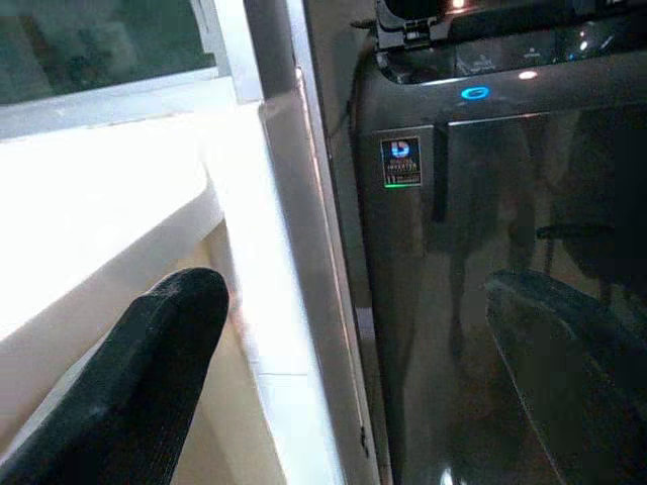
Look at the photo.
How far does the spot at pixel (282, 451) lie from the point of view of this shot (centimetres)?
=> 50.5
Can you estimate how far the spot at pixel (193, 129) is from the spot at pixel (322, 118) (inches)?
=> 6.4
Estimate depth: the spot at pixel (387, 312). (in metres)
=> 0.570
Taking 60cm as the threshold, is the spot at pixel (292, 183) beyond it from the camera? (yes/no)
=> No.
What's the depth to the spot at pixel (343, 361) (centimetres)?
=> 53.8
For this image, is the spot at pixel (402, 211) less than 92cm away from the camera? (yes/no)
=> Yes.
